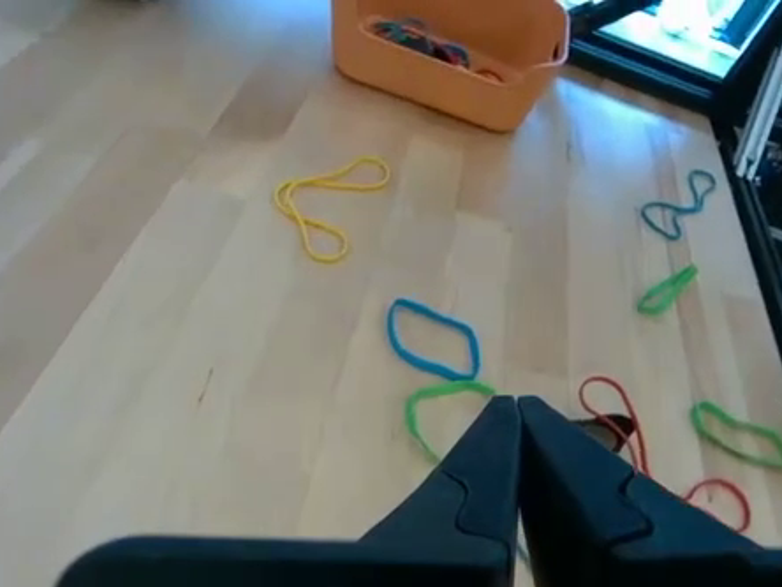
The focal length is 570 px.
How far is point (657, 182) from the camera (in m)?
0.55
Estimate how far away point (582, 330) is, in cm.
40.2
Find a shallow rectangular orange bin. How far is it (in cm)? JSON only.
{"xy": [513, 32], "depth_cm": 55.9}
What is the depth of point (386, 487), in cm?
29.4
